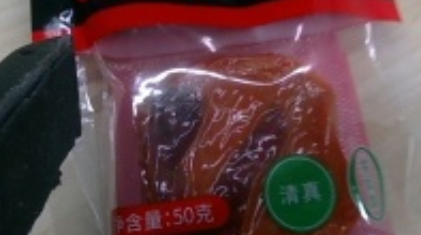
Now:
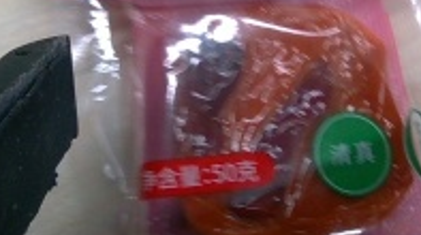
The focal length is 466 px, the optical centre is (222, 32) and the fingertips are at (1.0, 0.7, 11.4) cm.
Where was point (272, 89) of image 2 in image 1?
[228, 136]
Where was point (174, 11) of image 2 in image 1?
[141, 66]
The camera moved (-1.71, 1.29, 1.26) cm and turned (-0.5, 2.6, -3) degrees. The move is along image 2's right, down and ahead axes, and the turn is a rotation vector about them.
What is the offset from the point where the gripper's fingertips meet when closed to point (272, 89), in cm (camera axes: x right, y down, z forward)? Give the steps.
In image 1: (228, 136)
Lens distortion: small
With the camera's turn undone = (228, 136) rotated by (0.5, -2.6, 3) degrees = (202, 131)
Disparity in x = 202 − 272 = -70 px
Pixels from centre = 202 − 222 = -20 px
Depth = (focal length × move right − pixels from centre × move ahead) / disparity = (466 × (-1.71) − (-20) × 1.26) / (-70) = (-796.86 − (-25.2)) / (-70) = -771.66 / (-70) = 11.0 cm
Right of the camera = (x − centre x) × depth / focal length = (272 − 222) × 11.0 / 466 = 1.2 cm
Down from the camera = (y − centre y) × depth / focal length = (89 − 32) × 11.0 / 466 = 1.3 cm
From the fingertips = (right, down, depth) − fingertips = (1.2, 1.3, 11.0) − (1.0, 0.7, 11.4) = (0.2, 0.6, -0.4) cm
Would the fingertips close on that exact spot? yes
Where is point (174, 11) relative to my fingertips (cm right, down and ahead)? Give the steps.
In image 1: (141, 66)
Lens distortion: small
With the camera's turn undone = (141, 66) rotated by (0.5, -2.6, 3) degrees = (118, 57)
Disparity in x = 118 − 174 = -56 px
Pixels from centre = 118 − 222 = -104 px
Depth = (focal length × move right − pixels from centre × move ahead) / disparity = (466 × (-1.71) − (-104) × 1.26) / (-56) = (-796.86 − (-131.04)) / (-56) = -665.82 / (-56) = 11.9 cm
Right of the camera = (x − centre x) × depth / focal length = (174 − 222) × 11.9 / 466 = -1.2 cm
Down from the camera = (y − centre y) × depth / focal length = (11 − 32) × 11.9 / 466 = -0.5 cm
From the fingertips = (right, down, depth) − fingertips = (-1.2, -0.5, 11.9) − (1.0, 0.7, 11.4) = (-2.2, -1.2, 0.5) cm
Would the fingertips close on that exact spot? maybe
